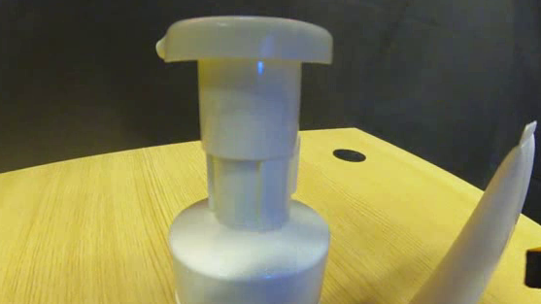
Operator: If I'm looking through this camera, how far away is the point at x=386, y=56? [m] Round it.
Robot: 0.58 metres
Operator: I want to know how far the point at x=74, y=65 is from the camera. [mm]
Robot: 355 millimetres
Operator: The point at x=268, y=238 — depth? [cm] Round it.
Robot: 8 centimetres
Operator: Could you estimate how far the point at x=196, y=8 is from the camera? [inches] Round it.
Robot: 15 inches
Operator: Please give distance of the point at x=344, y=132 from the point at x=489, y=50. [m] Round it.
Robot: 0.51 metres
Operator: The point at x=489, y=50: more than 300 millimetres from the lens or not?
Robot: yep
